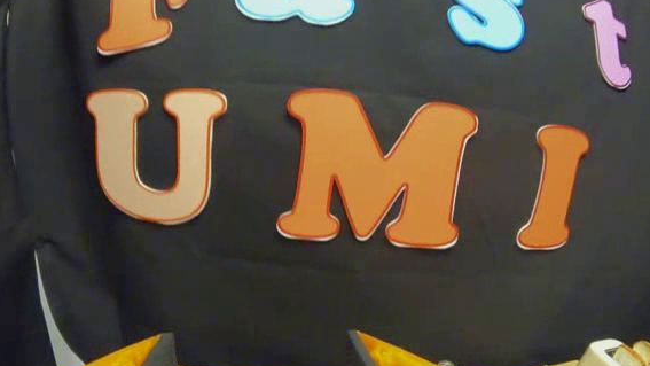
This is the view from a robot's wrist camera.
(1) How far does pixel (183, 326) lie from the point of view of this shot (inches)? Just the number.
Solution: 28.1
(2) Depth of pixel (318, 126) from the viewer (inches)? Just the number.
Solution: 25.3
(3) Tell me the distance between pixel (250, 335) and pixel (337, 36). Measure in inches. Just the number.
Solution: 28.0
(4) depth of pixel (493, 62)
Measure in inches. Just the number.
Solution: 25.6
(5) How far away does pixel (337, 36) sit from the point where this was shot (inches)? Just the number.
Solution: 24.7
